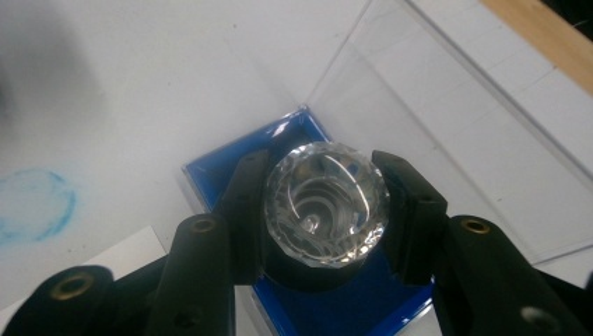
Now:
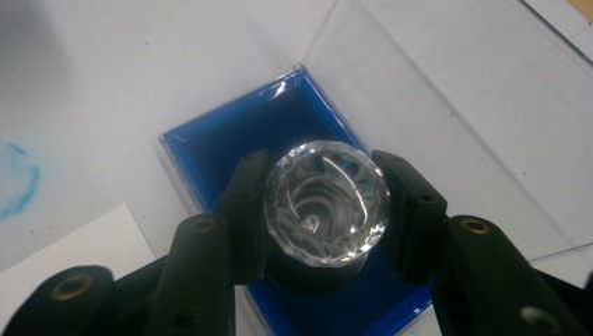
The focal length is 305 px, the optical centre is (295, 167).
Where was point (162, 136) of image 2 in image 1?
[185, 166]
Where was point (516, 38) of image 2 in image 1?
[492, 80]
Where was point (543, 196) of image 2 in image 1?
[516, 220]
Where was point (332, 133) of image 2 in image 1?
hidden
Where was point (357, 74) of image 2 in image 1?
[353, 112]
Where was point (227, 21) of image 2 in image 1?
[239, 64]
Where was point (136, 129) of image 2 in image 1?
[159, 159]
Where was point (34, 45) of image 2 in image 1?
[71, 85]
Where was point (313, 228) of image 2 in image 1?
moved
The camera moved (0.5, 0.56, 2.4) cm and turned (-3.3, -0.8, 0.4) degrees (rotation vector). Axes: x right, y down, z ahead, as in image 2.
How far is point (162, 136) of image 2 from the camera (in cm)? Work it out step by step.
Match in image 1: (185, 166)
Lens distortion: small
Corrected for the turn = (185, 166) rotated by (3.3, 0.8, -0.4) degrees = (190, 149)
Disparity in x = 190 − 162 = 28 px
Pixels from centre = 190 − 295 = -105 px
Depth = (focal length × move right − pixels from centre × move ahead) ÷ disparity = (305 × 0.5 − (-105) × 2.4) ÷ 28 = (152.5 − (-252)) ÷ 28 = 404.5 ÷ 28 = 14.4 cm
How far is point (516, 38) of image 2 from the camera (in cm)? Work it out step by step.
Match in image 1: (492, 80)
Lens distortion: small
Corrected for the turn = (492, 80) rotated by (3.3, 0.8, -0.4) degrees = (501, 58)
Disparity in y = 58 − 38 = 20 px
Pixels from centre = 58 − 167 = -109 px
Depth = (focal length × move down − pixels from centre × move ahead) ÷ disparity = (305 × 0.56 − (-109) × 2.4) ÷ 20 = (170.8 − (-261.6)) ÷ 20 = 432.4 ÷ 20 = 21.6 cm
